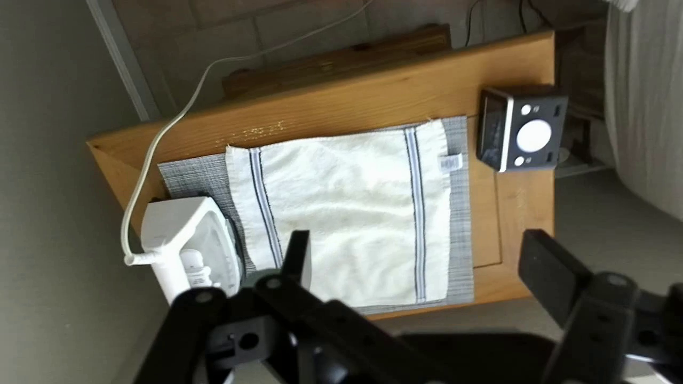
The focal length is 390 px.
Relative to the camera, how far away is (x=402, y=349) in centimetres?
8.0

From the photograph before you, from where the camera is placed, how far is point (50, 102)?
835 millimetres

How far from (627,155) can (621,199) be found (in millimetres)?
213

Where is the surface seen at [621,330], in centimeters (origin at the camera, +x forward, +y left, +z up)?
(8.7, -6.2, -3.0)

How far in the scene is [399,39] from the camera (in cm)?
104.5

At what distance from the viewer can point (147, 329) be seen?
0.98 meters

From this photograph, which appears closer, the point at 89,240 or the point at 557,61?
the point at 89,240

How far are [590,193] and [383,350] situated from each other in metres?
1.17

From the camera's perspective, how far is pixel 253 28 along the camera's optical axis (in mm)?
1103

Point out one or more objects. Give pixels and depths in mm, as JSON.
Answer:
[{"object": "wooden nightstand", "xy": [347, 109], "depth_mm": 533}, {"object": "striped white towel", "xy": [351, 213], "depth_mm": 589}, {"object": "round white dial", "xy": [533, 135], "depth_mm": 475}, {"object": "grey mat", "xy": [460, 224], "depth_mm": 609}]

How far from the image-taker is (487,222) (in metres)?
0.61

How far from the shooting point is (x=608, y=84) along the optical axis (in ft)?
2.65

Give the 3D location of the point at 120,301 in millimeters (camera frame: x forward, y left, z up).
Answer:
(912, 521, -248)

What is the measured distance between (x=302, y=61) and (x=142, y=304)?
29.81 inches

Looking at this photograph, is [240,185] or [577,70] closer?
[240,185]

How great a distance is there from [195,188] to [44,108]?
49.2cm

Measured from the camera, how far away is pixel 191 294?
0.351 feet

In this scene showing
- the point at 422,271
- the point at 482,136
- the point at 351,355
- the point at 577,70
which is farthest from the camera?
the point at 577,70
